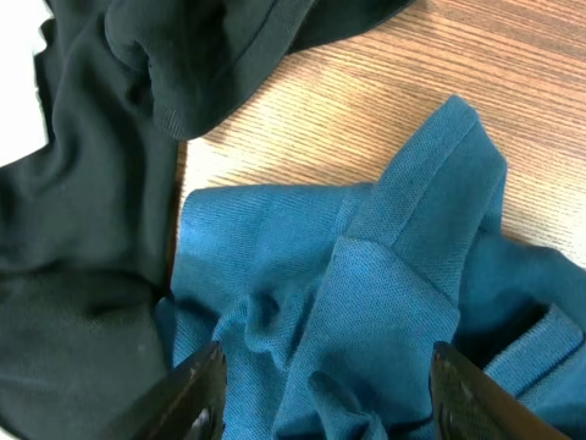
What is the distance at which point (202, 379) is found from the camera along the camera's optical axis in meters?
0.079

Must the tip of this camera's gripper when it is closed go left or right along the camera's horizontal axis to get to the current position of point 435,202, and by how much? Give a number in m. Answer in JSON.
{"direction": "right", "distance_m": 0.045}

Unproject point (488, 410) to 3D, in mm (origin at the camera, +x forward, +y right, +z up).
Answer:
(60, 31, -30)

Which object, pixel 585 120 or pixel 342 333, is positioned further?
pixel 585 120

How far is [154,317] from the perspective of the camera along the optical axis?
17.5cm

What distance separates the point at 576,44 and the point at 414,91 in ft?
0.267

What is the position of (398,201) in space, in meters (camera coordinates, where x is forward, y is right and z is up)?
(0.145, 0.040, 0.007)

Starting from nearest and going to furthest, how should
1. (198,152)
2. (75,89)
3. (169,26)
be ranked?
(169,26) → (75,89) → (198,152)

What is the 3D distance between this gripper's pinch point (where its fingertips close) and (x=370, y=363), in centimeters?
5.2

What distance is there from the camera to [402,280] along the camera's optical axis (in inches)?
5.39

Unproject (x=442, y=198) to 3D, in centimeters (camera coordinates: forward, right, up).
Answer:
(14.5, 5.7, 0.8)

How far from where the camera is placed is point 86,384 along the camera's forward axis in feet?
0.541

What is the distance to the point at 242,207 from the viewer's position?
0.595 ft

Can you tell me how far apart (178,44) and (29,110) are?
80 mm

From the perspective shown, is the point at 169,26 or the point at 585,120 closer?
the point at 169,26

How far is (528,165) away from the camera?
186mm

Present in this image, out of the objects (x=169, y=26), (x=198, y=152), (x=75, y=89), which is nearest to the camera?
(x=169, y=26)

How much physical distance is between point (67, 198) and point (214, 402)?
0.137 meters

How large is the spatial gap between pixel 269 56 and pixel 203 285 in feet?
0.361

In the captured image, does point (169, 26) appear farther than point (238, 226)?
No

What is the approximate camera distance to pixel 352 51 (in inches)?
7.03

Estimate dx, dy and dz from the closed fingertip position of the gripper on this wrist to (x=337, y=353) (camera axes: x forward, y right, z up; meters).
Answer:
(0.047, 0.008, -0.014)

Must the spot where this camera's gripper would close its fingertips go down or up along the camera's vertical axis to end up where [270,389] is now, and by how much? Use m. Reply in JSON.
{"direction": "down", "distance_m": 0.036}

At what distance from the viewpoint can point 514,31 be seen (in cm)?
17.4

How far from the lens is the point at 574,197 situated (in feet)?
0.619

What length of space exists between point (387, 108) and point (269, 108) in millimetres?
55

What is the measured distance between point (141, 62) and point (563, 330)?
19.4 centimetres
